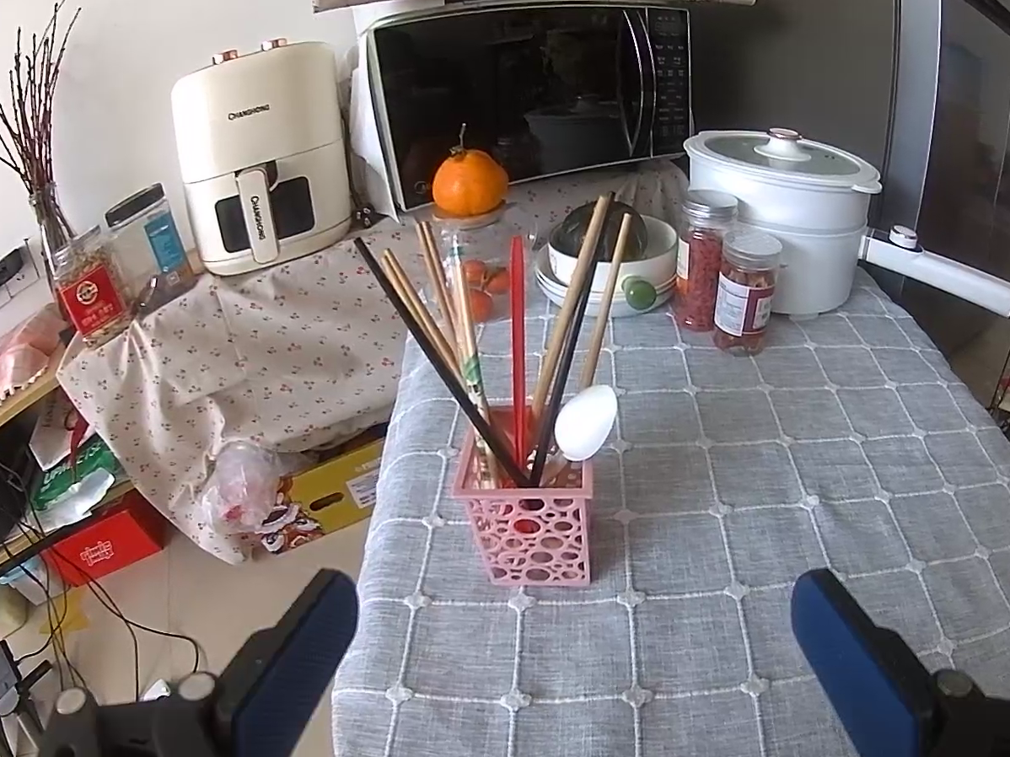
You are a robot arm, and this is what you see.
<question>Tell me the distance from the viewpoint to the pink perforated holder.</question>
<answer>0.294 meters or so.</answer>
<question>Tell me the distance from the viewpoint to the white electric pot at pixel (x=808, y=192).</question>
<answer>0.433 meters or so.</answer>
<question>Tell me the distance from the viewpoint to the white spoon.</question>
<answer>0.265 meters or so.</answer>
<question>How wide is the white spoon, for grasping purposes?</question>
<answer>About 0.029 meters, judging by the image.</answer>
